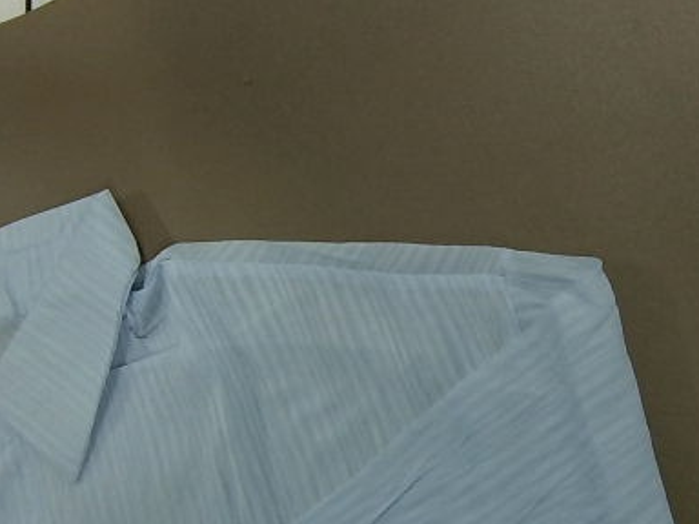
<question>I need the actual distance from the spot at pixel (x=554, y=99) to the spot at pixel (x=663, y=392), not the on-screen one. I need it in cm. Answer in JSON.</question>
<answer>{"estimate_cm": 11.8}</answer>
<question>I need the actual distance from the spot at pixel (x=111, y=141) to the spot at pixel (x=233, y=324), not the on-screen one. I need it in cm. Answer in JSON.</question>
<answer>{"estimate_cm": 10.7}</answer>
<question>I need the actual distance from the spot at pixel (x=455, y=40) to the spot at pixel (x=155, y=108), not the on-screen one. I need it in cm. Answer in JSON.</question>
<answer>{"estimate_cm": 14.0}</answer>
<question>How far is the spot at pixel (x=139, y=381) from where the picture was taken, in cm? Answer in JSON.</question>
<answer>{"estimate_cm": 37.1}</answer>
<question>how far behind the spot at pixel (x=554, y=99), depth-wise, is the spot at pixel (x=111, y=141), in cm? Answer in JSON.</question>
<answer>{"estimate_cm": 7.2}</answer>
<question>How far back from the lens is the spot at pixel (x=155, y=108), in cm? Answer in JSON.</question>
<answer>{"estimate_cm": 38.6}</answer>
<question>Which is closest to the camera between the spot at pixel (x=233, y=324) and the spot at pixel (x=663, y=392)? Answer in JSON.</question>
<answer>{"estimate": "spot at pixel (x=663, y=392)"}</answer>
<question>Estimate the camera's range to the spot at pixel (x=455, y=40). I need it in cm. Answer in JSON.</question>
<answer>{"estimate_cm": 33.7}</answer>
